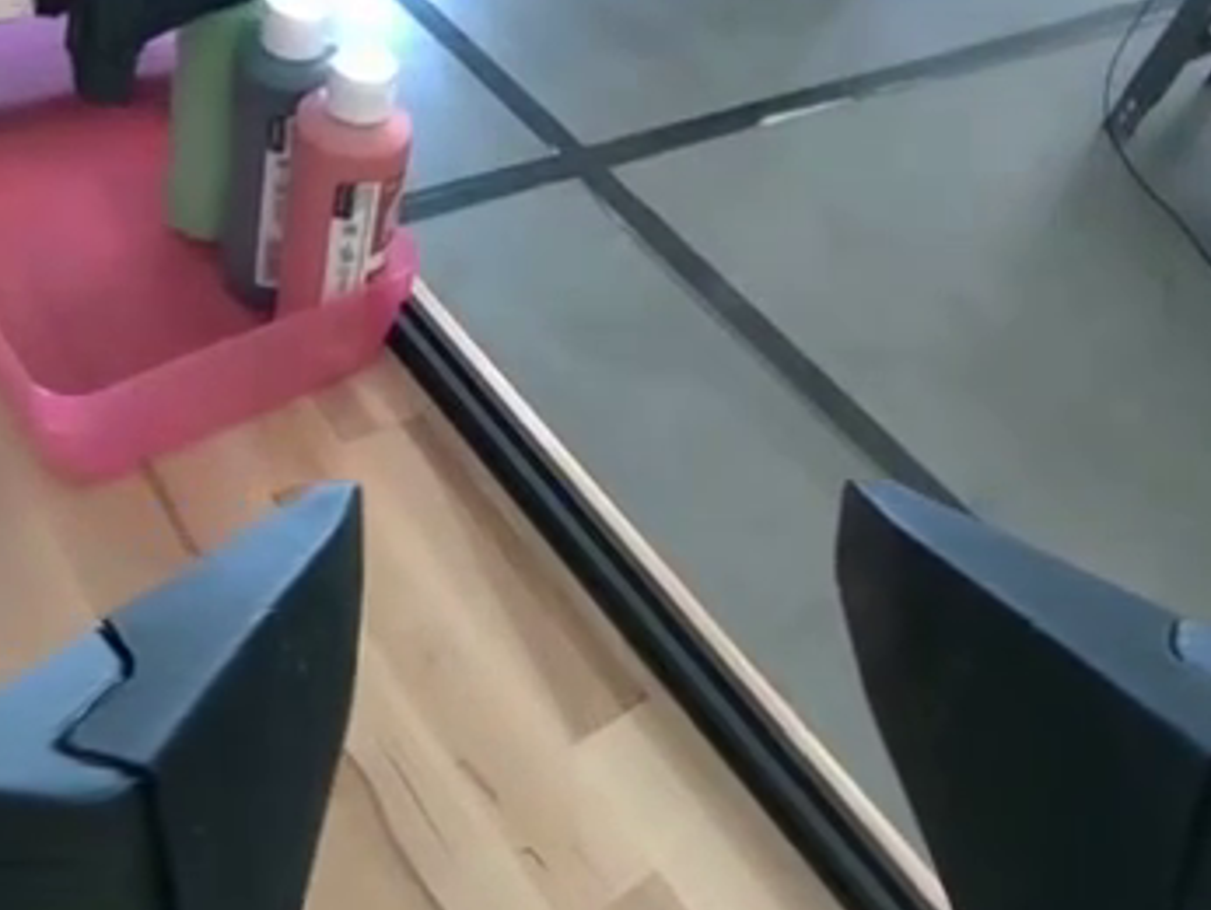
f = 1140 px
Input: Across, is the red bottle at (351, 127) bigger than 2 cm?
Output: yes
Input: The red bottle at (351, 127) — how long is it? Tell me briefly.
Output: Around 11.0 cm, longest side.
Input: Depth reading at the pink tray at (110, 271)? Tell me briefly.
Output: About 57.0 cm.
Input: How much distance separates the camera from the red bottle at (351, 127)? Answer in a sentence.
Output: The camera is 46.6 cm from the red bottle at (351, 127).
